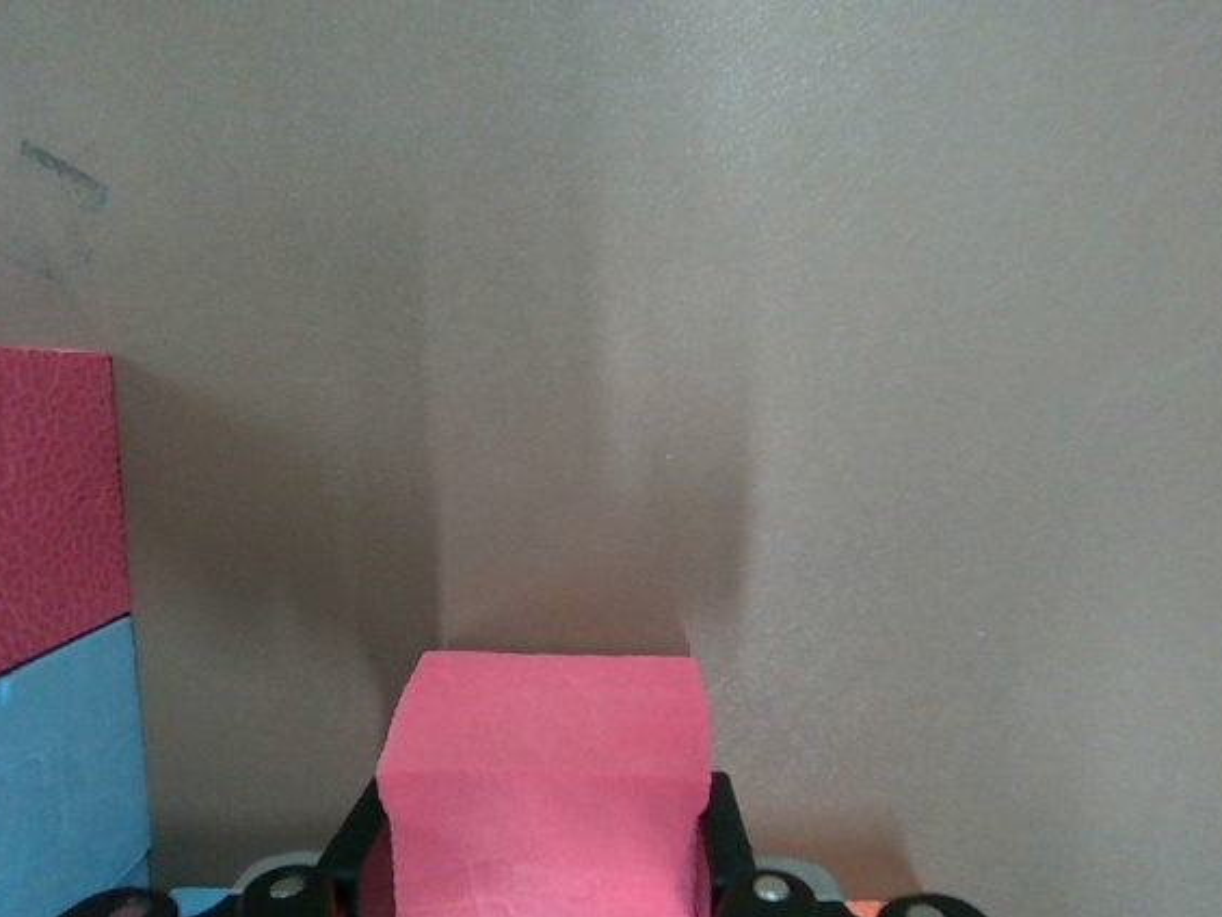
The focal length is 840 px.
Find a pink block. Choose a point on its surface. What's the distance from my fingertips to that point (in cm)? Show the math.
Where the fingertips would meet: at (551, 845), depth ≈ 16.4 cm
Pink block: at (14, 474), depth ≈ 15.4 cm
Forward = object depth − fingertip depth = 15.4 − 16.4 = -1.0 cm
Right of the fingertips ≈ -9.9 cm
Down from the fingertips ≈ -7.2 cm
Distance = √(forward² + right² + down²) = √((-1.0)² + (-9.9)² + (-7.2)²) = 12.3 cm
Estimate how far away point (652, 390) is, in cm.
18.3
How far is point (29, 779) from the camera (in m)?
0.157
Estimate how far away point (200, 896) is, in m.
0.200
